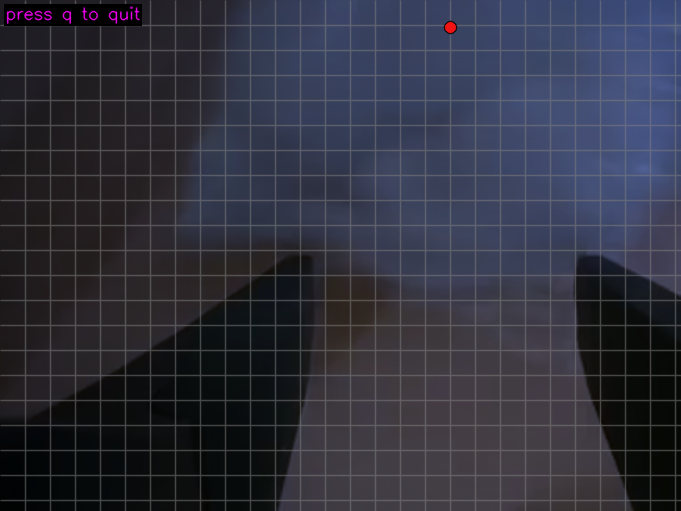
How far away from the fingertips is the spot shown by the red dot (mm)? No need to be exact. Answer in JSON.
{"answer_mm": 41}
